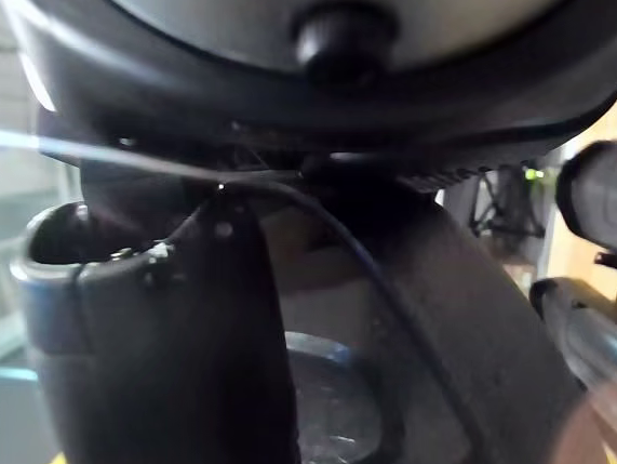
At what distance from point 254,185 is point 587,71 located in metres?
0.075

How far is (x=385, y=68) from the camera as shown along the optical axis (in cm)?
7.4

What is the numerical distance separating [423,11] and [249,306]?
0.066 metres

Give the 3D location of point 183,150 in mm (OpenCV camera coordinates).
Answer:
(-25, -16, 67)

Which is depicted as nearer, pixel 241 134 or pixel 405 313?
pixel 241 134

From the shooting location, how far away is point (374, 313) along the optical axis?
0.359 feet

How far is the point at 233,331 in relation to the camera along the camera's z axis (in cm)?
6.4

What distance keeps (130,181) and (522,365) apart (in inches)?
5.15

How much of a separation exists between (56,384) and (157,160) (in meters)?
0.065

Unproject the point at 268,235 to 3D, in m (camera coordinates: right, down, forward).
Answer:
(-0.010, 0.001, 0.085)

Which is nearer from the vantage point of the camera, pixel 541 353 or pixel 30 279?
pixel 30 279

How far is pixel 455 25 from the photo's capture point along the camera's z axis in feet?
0.218

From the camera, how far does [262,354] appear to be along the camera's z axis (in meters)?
0.071

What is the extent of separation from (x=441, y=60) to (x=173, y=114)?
6.0 cm

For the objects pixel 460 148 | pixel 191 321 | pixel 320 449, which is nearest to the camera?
pixel 191 321

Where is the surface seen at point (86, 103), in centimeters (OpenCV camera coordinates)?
(-4.1, -2.4, 6.1)

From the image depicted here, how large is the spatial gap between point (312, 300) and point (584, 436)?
111mm

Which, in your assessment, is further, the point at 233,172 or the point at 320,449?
the point at 320,449

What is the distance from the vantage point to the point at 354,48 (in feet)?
0.221

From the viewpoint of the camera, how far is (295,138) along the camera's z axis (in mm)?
62

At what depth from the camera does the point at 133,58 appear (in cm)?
5.8

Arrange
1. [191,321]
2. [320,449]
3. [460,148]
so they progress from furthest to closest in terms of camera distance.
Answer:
[320,449]
[460,148]
[191,321]

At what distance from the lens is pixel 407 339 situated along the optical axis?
102 mm
